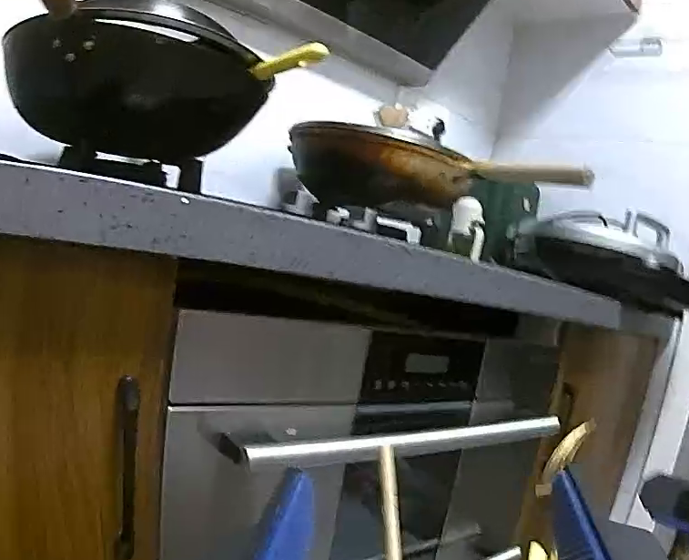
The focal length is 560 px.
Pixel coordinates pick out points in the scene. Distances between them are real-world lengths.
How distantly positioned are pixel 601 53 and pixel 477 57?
13.02 inches

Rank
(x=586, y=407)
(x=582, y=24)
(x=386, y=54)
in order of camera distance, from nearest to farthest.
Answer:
(x=586, y=407)
(x=386, y=54)
(x=582, y=24)

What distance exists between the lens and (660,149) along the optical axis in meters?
1.11

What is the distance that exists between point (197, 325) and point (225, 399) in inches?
2.73

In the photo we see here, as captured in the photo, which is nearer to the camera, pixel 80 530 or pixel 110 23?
pixel 80 530

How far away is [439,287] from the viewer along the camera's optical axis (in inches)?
21.63

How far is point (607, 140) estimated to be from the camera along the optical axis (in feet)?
4.01

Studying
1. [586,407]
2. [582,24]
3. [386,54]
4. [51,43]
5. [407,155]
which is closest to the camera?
[51,43]

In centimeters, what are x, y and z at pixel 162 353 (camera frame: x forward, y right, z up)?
(41.0, -14.0, -5.3)

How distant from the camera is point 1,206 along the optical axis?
296 mm

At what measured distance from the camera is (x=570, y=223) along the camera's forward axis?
923 mm

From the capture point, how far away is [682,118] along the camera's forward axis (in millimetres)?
1071

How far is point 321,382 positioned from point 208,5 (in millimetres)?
797

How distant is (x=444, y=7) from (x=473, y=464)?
92.3 cm

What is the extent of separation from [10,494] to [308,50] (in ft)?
1.66

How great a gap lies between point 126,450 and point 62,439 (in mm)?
51

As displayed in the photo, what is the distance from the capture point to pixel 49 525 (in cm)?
35.9

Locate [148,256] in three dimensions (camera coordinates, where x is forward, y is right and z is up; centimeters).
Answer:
(39.5, -14.4, 2.0)

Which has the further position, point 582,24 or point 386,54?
point 582,24

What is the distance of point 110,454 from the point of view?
389mm

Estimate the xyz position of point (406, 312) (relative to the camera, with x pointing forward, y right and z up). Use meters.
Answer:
(0.606, 0.067, -0.035)

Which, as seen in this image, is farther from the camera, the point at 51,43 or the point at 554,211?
the point at 554,211

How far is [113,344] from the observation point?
384 mm
